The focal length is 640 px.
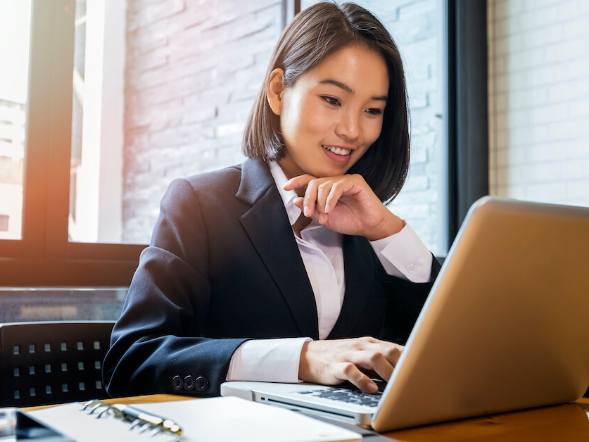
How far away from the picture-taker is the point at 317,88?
1.39 meters

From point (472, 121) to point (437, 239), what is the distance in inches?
24.2

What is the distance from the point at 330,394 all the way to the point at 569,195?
2.56 meters

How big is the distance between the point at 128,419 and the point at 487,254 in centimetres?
34

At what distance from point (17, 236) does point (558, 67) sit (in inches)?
97.3

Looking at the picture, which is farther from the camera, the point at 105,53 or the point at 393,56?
the point at 105,53

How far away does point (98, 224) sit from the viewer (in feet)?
12.3

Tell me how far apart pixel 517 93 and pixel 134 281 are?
262 centimetres

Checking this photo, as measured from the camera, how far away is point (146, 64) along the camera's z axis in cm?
388

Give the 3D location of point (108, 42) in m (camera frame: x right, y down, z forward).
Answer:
(-1.15, -1.10, 3.89)

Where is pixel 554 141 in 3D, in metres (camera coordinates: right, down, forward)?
(1.21, -0.37, 3.00)

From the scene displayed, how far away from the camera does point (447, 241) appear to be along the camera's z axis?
3160 millimetres

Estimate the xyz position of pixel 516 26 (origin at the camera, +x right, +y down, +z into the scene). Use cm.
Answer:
(110, -96, 319)

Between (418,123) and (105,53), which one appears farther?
(105,53)

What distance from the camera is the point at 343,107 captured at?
1400 mm

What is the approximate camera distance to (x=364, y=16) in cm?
146

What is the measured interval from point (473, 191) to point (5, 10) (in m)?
2.22

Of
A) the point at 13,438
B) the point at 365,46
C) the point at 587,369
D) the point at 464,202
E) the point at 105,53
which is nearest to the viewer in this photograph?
the point at 13,438

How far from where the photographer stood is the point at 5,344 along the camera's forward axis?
102 centimetres

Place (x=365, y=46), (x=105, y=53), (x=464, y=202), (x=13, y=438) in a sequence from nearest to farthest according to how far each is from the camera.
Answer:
(x=13, y=438) → (x=365, y=46) → (x=464, y=202) → (x=105, y=53)

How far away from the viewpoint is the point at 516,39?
3190mm

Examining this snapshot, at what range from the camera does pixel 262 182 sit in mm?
1354

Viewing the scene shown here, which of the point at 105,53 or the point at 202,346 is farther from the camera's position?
the point at 105,53
